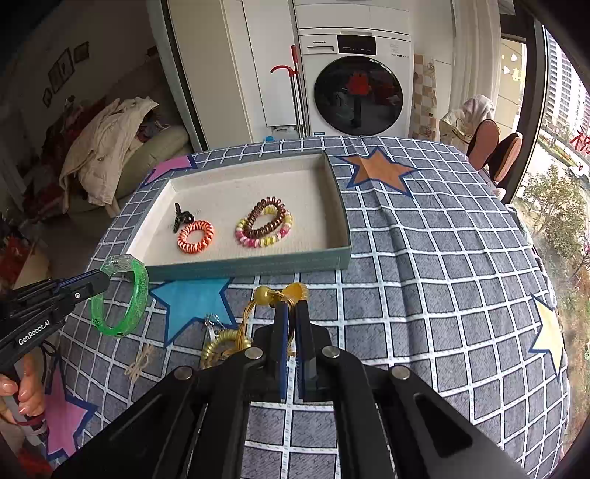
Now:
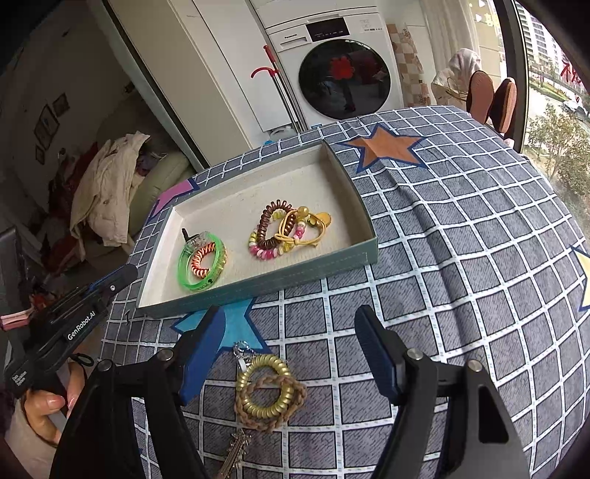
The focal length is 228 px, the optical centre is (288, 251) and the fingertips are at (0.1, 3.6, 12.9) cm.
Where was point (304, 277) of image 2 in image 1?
[280, 268]
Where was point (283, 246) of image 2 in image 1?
[266, 238]
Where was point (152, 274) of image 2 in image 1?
[138, 238]
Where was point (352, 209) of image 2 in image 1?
[335, 218]
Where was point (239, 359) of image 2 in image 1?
[209, 330]
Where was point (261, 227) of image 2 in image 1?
[252, 216]
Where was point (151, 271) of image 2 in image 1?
[138, 234]
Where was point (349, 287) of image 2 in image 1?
[318, 285]
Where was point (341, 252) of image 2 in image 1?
[317, 252]
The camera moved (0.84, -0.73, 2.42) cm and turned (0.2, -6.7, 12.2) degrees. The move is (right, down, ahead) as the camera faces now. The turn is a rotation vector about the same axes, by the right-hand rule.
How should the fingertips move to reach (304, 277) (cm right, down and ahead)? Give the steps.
In image 1: (280, 268)
Lens distortion: small
With the camera's turn undone = (280, 268) rotated by (-0.2, 6.7, -12.2) degrees = (310, 267)
Shift in y = 267 − 277 = -10 px
Pixels from centre = 267 − 251 = 16 px
Depth = (focal length × move down − pixels from centre × move ahead) ÷ shift = (228 × (-0.73) − 16 × 2.42) ÷ (-10) = (-166.44 − 38.72) ÷ (-10) = -205.16 ÷ (-10) = 20.5 cm
Right of the camera = (x − centre x) × depth ÷ focal length = (304 − 288) × 20.5 ÷ 228 = 1.4 cm
Down from the camera = (y − centre y) × depth ÷ focal length = (277 − 251) × 20.5 ÷ 228 = 2.3 cm
Offset = (right, down, depth) − fingertips = (1.4, 2.3, 20.5) − (0.1, 3.6, 12.9) = (1.3, -1.3, 7.6) cm
If I closed now, would that point be between the fingertips? no
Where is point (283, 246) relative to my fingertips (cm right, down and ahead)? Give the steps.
In image 1: (266, 238)
Lens distortion: small
With the camera's turn undone = (266, 238) rotated by (-0.2, 6.7, -12.2) degrees = (290, 241)
Shift in x = 290 − 283 = 7 px, too small to triangulate
Estimated depth ≈ 24.4 cm
Right of the camera = (x − centre x) × depth ÷ focal length = (283 − 288) × 24.4 ÷ 228 = -0.5 cm
Down from the camera = (y − centre y) × depth ÷ focal length = (246 − 251) × 24.4 ÷ 228 = -0.5 cm
Offset = (right, down, depth) − fingertips = (-0.5, -0.5, 24.4) − (0.1, 3.6, 12.9) = (-0.6, -4.1, 11.5) cm
If I closed now, would that point be between the fingertips? no
